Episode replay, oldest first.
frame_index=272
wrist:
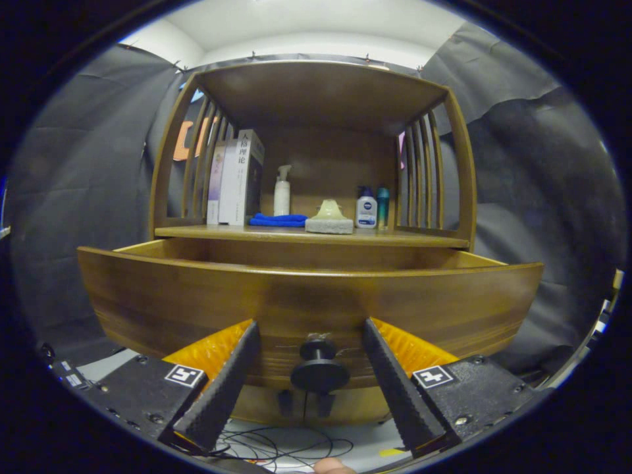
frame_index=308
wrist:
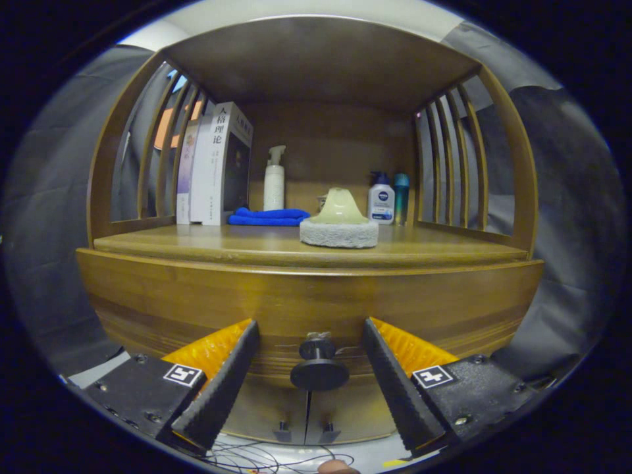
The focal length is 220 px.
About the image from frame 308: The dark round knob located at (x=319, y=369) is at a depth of 0.102 meters.
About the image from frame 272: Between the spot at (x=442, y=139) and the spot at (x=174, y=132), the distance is 1.185 meters.
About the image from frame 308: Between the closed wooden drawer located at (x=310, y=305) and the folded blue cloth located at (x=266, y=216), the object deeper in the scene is the folded blue cloth.
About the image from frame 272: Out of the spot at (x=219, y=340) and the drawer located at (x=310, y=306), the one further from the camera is the drawer located at (x=310, y=306).
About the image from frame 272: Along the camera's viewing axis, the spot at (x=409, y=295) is 0.146 meters out.
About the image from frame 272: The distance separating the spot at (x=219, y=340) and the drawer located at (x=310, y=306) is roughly 0.068 meters.
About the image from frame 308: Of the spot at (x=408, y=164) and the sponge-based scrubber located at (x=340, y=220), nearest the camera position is the sponge-based scrubber located at (x=340, y=220).
